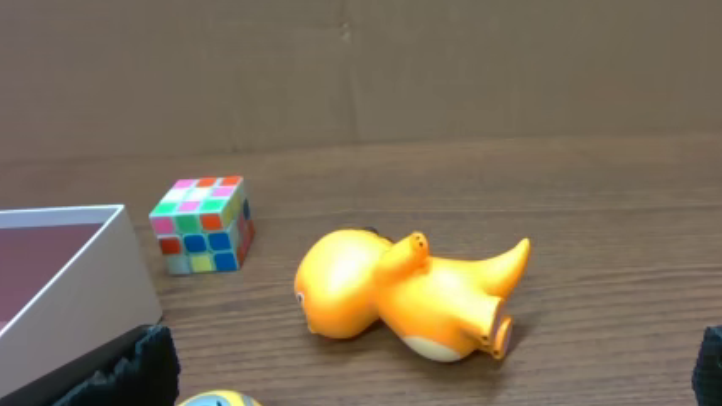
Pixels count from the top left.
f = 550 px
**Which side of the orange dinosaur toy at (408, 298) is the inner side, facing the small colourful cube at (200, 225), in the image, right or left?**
left

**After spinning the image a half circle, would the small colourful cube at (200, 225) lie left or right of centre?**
right

